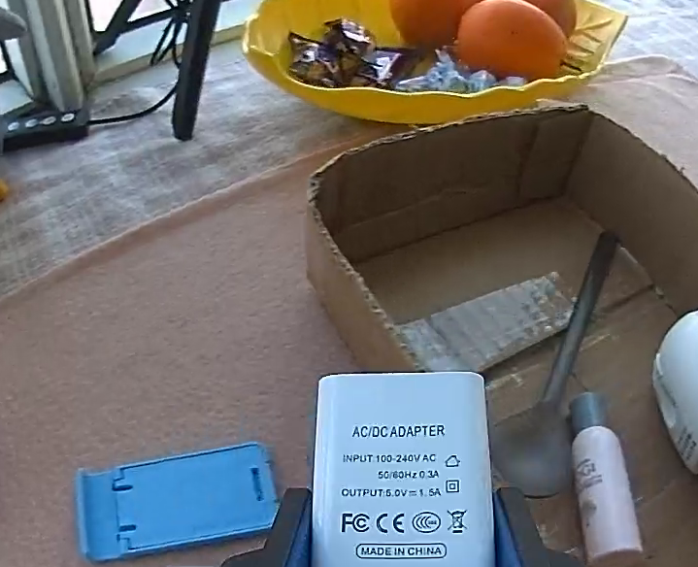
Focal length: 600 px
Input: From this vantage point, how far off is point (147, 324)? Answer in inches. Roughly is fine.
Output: Roughly 10 inches from the viewpoint.
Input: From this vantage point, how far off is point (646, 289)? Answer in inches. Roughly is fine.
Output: Roughly 11 inches from the viewpoint.
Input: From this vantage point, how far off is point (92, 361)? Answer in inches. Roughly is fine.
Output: Roughly 10 inches from the viewpoint.
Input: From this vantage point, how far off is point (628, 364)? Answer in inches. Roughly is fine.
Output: Roughly 10 inches from the viewpoint.
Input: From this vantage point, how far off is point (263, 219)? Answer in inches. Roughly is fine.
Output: Roughly 12 inches from the viewpoint.
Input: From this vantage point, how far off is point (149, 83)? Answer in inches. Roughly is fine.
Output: Roughly 16 inches from the viewpoint.
